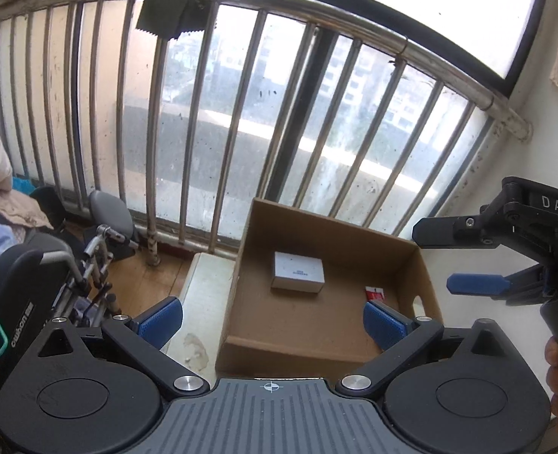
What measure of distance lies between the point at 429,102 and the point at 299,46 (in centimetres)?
35.9

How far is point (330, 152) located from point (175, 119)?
441 mm

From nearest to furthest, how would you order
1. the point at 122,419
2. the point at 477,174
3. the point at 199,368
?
the point at 122,419 < the point at 199,368 < the point at 477,174

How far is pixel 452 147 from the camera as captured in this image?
682 millimetres

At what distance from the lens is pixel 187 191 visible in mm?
830

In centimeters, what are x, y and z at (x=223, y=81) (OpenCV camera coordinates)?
(-13.9, -37.0, 64.0)

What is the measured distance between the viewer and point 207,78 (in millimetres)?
633

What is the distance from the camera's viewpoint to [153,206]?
86.5cm

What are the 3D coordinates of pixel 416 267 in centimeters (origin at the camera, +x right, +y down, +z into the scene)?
(28.9, 8.3, 53.5)

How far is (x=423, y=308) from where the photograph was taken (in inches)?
18.87

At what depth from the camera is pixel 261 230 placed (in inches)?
21.21

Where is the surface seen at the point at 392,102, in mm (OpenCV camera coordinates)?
(295, -326, 640)

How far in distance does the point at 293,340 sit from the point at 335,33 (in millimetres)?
662

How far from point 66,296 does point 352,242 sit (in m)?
0.602

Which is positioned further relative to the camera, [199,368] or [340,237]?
[340,237]

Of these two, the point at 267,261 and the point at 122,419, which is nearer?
the point at 122,419

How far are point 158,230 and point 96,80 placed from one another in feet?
1.900

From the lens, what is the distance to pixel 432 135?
0.682 metres

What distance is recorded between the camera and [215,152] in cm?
76.8

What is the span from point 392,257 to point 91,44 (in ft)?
3.212

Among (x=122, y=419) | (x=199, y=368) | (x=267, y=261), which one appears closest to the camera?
(x=122, y=419)

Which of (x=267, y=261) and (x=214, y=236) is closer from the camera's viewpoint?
(x=267, y=261)

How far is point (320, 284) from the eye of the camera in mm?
485
